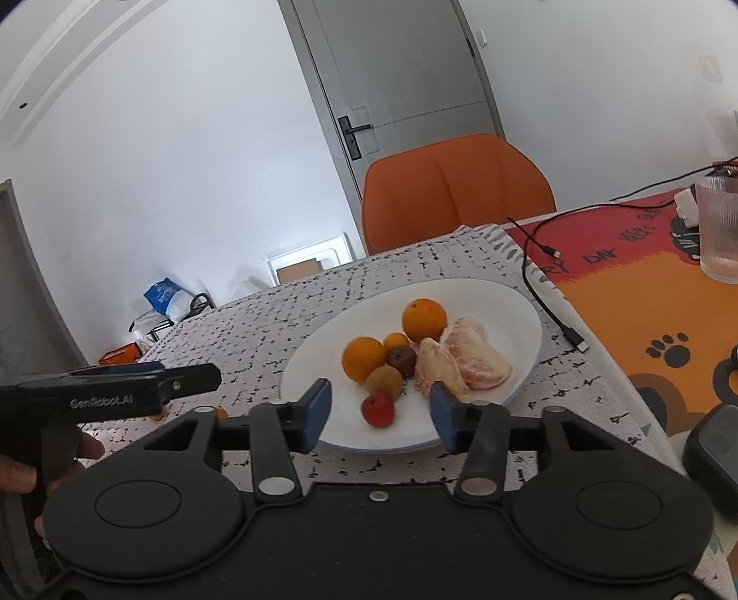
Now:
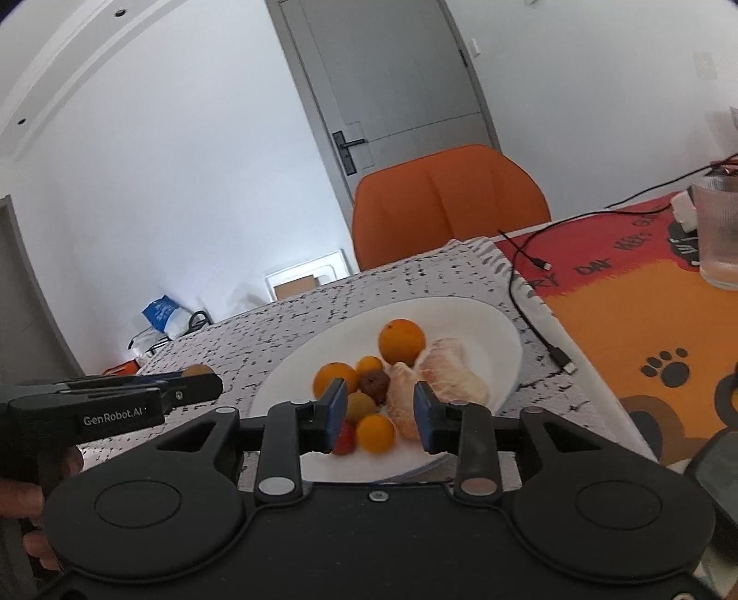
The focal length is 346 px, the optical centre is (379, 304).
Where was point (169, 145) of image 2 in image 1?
[173, 128]
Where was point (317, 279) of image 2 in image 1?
[320, 263]
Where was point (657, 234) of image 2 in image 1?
[660, 228]
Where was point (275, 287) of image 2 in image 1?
[277, 270]
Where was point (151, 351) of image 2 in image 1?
[152, 334]
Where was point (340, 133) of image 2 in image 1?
[346, 118]
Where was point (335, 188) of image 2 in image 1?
[340, 172]
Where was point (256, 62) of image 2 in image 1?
[263, 46]
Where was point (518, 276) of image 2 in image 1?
[530, 262]
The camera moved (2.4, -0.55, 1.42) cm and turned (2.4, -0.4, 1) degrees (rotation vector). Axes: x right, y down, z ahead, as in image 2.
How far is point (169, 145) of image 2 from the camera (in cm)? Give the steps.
Same point in image 1: (173, 128)
Lens distortion: too large to triangulate
Depth ≈ 154.3 cm
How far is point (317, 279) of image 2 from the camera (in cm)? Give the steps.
Same point in image 1: (320, 263)
Lens distortion: small
Without the rotation = (320, 263) rotated by (-2.4, 0.4, -1) degrees = (322, 279)
Parallax in x = 322 - 317 = 5 px, too small to triangulate
Depth ≈ 183.8 cm
